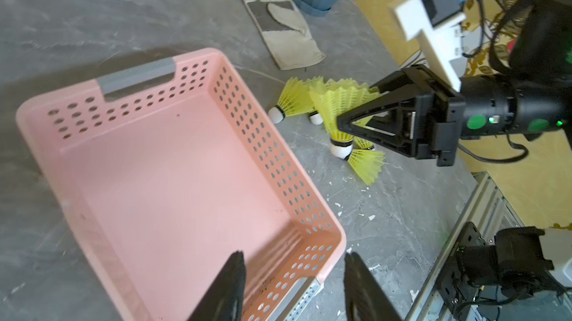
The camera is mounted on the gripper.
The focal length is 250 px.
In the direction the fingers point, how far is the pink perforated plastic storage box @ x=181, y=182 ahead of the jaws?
19.3 centimeters.

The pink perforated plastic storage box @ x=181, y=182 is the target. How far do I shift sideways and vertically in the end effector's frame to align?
14.1 centimeters left, 11.9 centimeters down.

